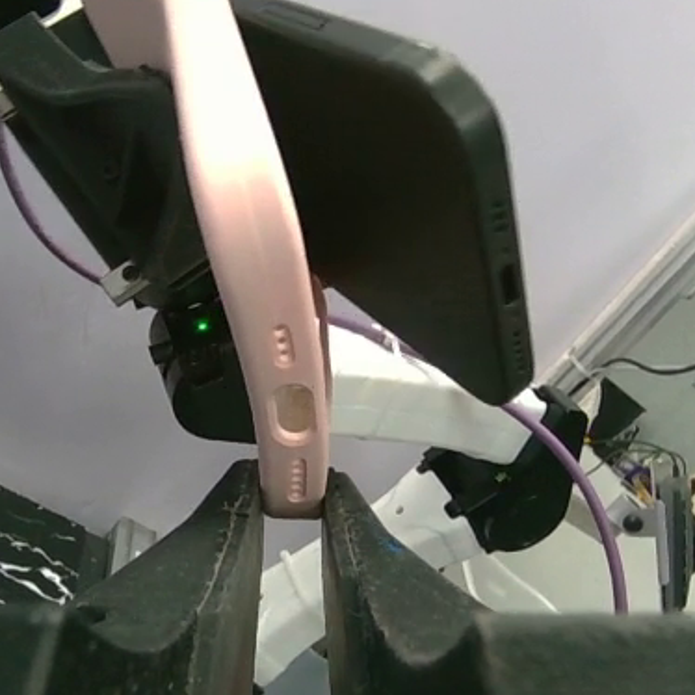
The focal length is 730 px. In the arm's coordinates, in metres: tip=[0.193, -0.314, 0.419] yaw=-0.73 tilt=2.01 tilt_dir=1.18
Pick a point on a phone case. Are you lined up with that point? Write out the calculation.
Phone case: pixel (157, 2)
Where the gripper would land if lowered vertically: (289, 483)
Error right in the picture ≈ -0.076 m
Error up in the picture ≈ 0.025 m
Picture right, in the arm's axes = (cos(yaw), sin(yaw)) = (cos(-0.73), sin(-0.73)) = (0.745, -0.667)
Picture up, in the arm's axes = (-sin(yaw), cos(yaw)) = (0.667, 0.745)
Move = error right · picture right + error up · picture up = -0.076 · (0.745, -0.667) + 0.025 · (0.667, 0.745) = (-0.040, 0.069) m
New position = tip + move = (0.193, -0.314) + (-0.040, 0.069) = (0.153, -0.245) m
Distance to move = √((-0.040)² + 0.069²) = 0.080 m
Lined up (within 0.02 m)? 0.080 ≥ 0.02, so no
